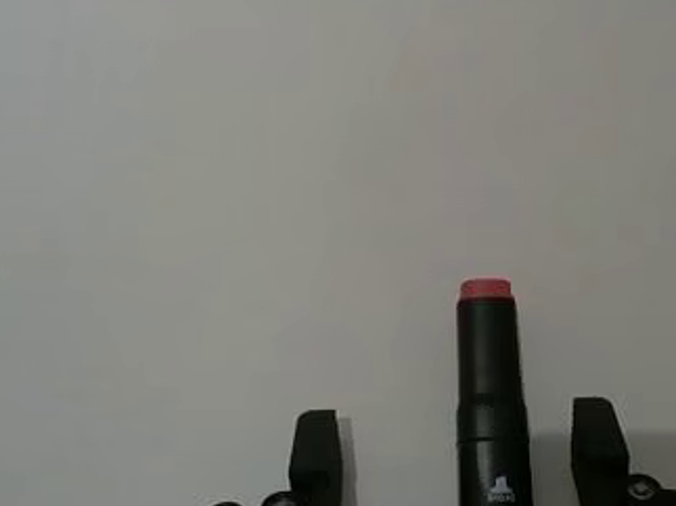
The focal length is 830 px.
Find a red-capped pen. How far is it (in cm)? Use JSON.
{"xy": [488, 392], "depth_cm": 17.1}
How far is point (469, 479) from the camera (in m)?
0.162
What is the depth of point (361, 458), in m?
0.191
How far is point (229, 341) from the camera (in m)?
0.205
